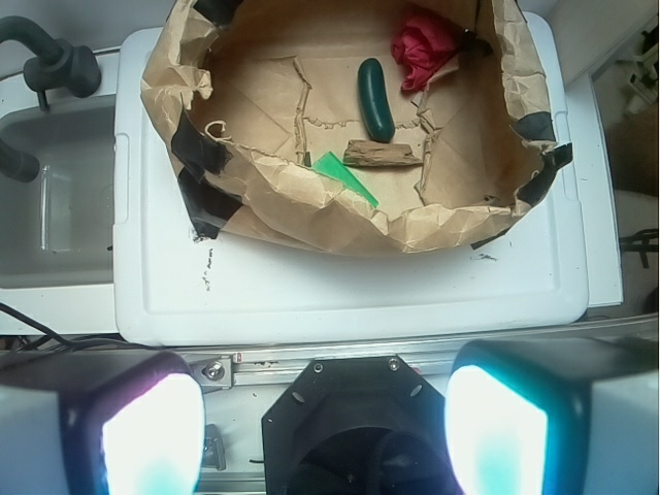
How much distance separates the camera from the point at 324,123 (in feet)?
0.979

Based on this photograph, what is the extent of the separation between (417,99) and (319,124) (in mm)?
90

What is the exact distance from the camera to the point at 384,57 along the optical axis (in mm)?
303

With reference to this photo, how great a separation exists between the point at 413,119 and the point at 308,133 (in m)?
0.093

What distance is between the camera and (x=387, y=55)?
0.303 metres

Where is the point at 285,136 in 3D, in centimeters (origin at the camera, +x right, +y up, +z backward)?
(-2.5, 10.3, -30.0)

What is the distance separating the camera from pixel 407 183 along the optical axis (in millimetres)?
292

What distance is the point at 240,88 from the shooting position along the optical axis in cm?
30.3

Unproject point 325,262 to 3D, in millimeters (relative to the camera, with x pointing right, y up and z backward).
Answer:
(10, -9, -298)

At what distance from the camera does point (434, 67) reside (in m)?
0.286

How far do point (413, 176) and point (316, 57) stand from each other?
141mm

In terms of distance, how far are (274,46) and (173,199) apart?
0.166m

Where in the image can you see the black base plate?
(356, 434)

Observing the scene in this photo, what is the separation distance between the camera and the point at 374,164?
28.7cm

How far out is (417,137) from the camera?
0.973 feet
